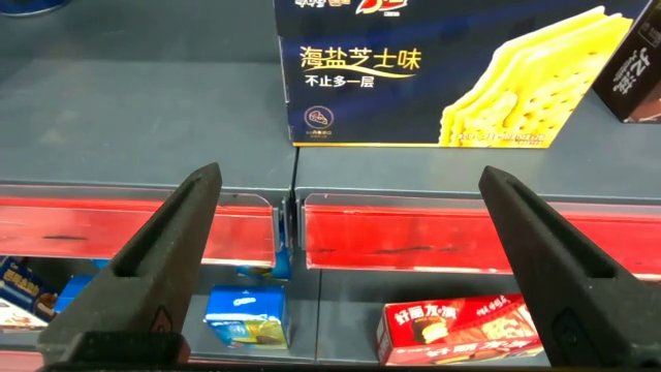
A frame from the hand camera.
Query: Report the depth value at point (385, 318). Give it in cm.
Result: About 45.1cm
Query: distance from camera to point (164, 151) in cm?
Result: About 21.7cm
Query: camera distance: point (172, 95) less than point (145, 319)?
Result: No
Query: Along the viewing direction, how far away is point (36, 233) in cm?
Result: About 20.3cm
